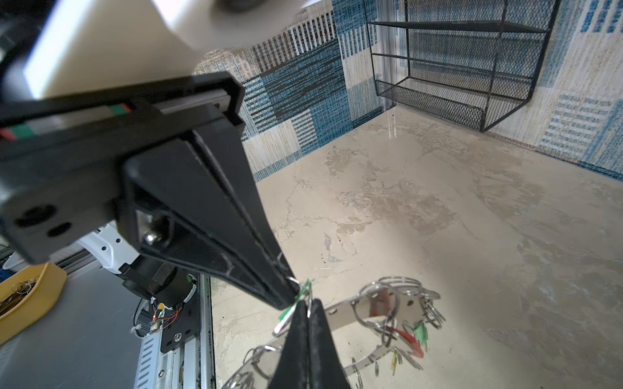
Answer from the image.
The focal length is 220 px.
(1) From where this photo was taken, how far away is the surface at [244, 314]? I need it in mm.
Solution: 392 mm.
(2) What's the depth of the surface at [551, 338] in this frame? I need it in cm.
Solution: 25.6 cm.
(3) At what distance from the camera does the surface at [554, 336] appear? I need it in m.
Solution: 0.257 m.
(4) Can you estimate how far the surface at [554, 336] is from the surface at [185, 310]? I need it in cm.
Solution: 56.2 cm.
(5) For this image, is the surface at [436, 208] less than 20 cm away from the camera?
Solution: No.
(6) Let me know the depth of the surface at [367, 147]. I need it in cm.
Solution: 63.4 cm.
